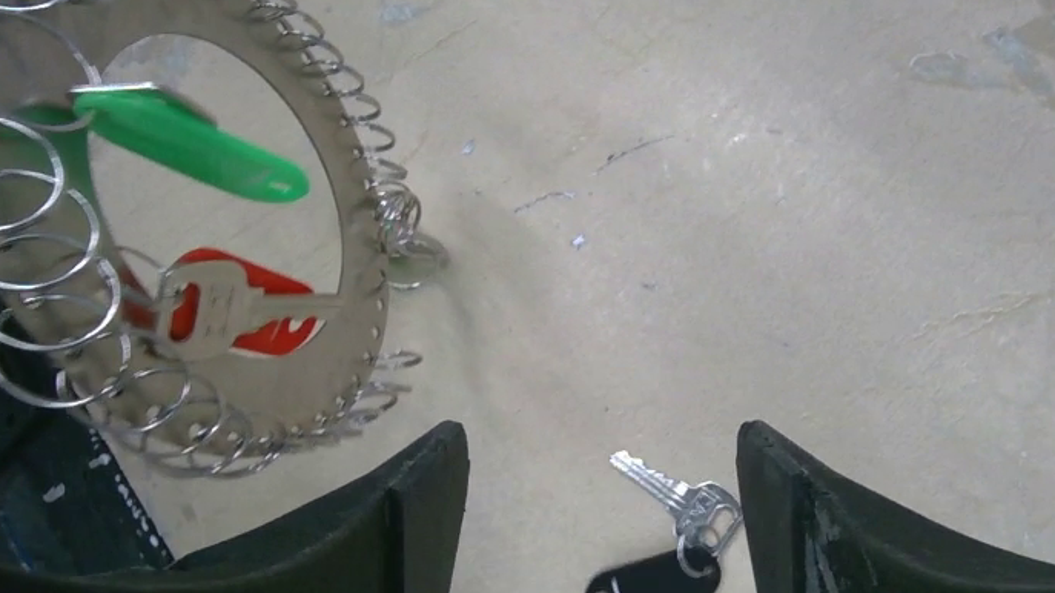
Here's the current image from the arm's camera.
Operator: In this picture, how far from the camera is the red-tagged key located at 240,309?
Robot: 0.169 m
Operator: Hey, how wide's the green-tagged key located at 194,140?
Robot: 0.014 m
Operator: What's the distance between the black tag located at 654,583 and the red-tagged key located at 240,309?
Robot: 0.160 m
